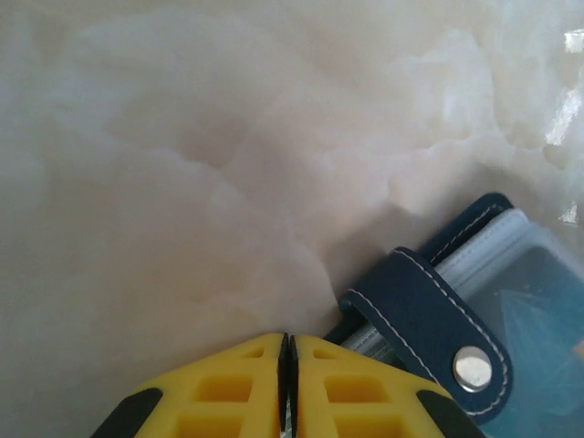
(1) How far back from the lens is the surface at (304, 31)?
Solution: Around 76 millimetres.
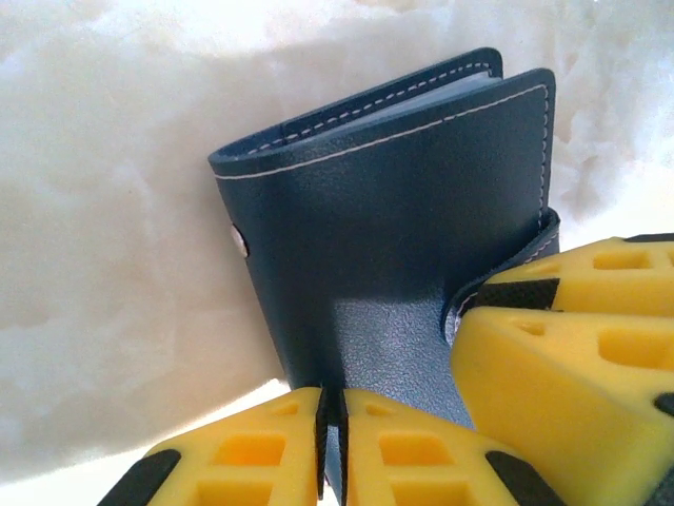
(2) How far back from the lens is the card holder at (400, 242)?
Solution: Around 86 millimetres.
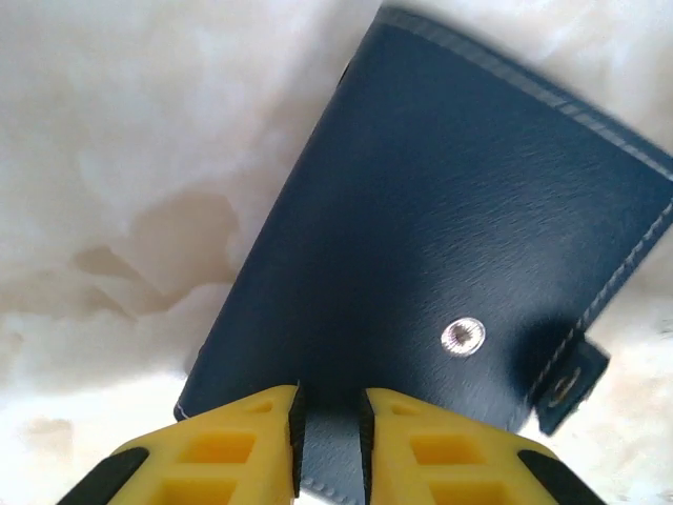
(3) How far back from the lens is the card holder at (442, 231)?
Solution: Around 85 millimetres.
